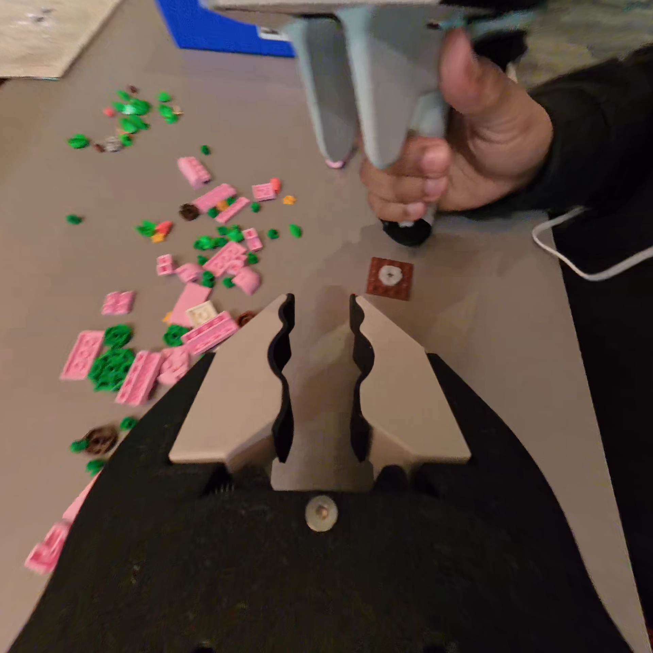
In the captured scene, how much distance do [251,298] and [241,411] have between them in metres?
0.137

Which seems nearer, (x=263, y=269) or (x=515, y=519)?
(x=515, y=519)

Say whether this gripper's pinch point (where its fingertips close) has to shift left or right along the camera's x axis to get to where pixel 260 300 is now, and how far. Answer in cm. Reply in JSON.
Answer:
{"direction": "left", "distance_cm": 4.8}

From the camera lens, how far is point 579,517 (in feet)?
0.480

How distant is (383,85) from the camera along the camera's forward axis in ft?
0.312

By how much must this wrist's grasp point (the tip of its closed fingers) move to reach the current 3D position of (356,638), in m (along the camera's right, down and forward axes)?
(0.004, 0.057, -0.115)

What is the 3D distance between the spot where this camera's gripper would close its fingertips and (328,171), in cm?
16.8

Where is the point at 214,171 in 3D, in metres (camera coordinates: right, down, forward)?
(-0.105, -0.145, 0.256)

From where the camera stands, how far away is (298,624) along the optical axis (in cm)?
3.8

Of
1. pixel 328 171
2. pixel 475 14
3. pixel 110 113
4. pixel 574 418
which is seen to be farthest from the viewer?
pixel 110 113

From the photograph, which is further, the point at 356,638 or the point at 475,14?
the point at 475,14

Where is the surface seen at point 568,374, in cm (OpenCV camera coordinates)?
(15.8, 3.1, 17.9)

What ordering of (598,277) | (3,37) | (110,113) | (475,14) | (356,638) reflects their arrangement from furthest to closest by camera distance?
(3,37)
(110,113)
(598,277)
(475,14)
(356,638)

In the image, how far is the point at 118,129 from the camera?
27.9 centimetres

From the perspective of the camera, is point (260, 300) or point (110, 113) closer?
point (260, 300)

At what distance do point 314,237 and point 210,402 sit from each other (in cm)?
17.7

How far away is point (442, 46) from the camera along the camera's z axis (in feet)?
0.341

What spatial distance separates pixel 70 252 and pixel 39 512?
17.9 centimetres

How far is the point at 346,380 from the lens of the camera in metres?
0.177

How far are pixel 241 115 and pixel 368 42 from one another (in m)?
0.270

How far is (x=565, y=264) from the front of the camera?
220 mm

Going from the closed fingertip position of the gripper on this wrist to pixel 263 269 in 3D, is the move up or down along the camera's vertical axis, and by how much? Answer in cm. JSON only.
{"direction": "up", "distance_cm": 2.9}

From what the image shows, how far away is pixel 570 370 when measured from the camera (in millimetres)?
180

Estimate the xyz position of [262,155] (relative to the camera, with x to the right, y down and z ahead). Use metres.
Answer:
(-0.062, -0.166, 0.266)

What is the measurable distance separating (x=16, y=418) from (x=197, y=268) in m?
0.138

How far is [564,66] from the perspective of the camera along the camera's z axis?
1681mm
